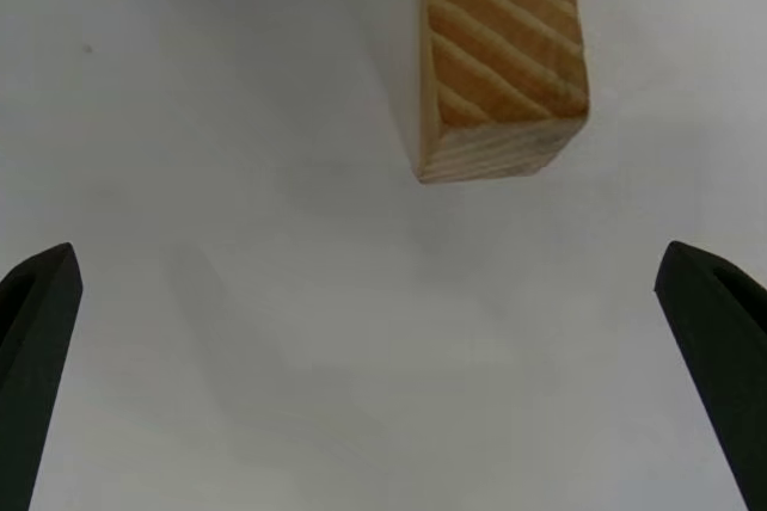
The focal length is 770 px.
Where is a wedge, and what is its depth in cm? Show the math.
Position in the image: (499, 53)
Endpoints: (418, 51), (584, 51)
Span in the image = 584 - 418 = 166 px
True span: about 2.7 cm
Distance = focal length * true span / span in the image = 770 * 2.7 / 166 = 12.5 cm
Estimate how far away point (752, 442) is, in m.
0.10
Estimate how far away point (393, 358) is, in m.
0.19
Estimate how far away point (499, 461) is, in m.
0.21
